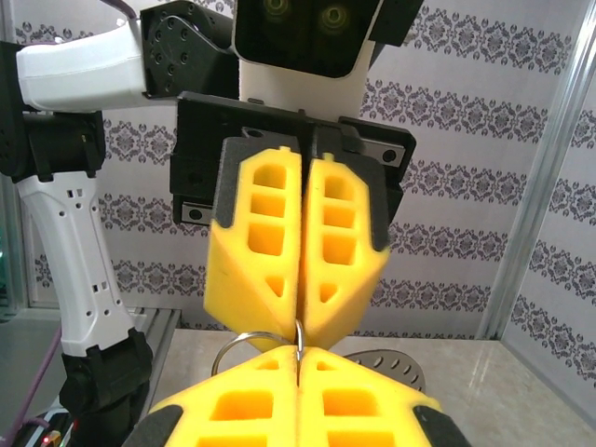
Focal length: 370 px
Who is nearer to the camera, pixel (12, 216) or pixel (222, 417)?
pixel (222, 417)
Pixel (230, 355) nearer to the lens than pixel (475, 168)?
yes
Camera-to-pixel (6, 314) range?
approximately 67.1 cm
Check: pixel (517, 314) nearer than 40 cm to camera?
no
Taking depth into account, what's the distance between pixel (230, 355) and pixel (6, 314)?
approximately 42.6 cm
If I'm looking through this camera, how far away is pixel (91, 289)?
approximately 39.7 cm
